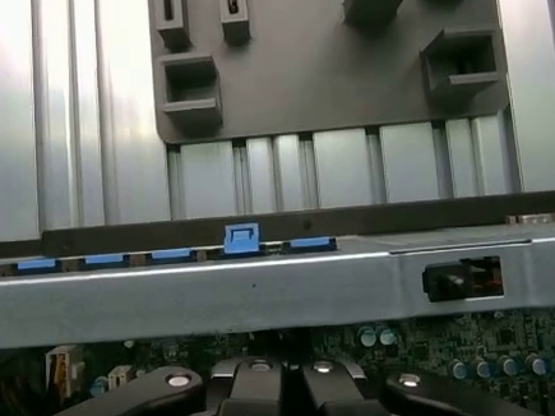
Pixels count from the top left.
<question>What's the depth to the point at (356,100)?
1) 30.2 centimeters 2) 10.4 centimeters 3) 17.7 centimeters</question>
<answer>1</answer>
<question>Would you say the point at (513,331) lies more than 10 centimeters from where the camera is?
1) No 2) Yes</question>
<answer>2</answer>
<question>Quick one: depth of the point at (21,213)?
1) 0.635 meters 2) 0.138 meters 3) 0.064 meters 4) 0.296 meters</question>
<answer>4</answer>
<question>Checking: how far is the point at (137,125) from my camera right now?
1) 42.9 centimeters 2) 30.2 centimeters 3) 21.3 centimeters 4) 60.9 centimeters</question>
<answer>2</answer>
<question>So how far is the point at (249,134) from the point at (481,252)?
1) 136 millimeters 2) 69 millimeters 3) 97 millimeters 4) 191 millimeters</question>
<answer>4</answer>
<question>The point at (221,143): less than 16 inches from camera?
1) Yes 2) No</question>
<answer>1</answer>
